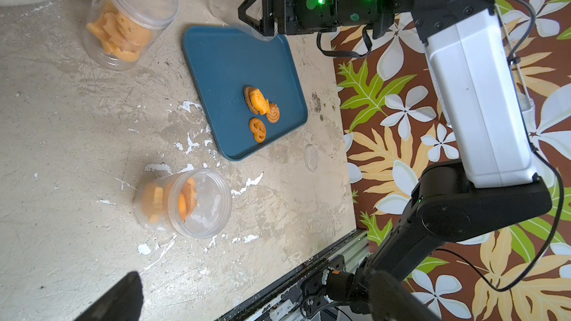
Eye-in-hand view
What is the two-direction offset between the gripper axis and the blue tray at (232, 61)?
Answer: 4.7 centimetres to the left; 3.7 centimetres up
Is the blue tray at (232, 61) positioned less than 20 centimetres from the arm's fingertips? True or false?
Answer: false
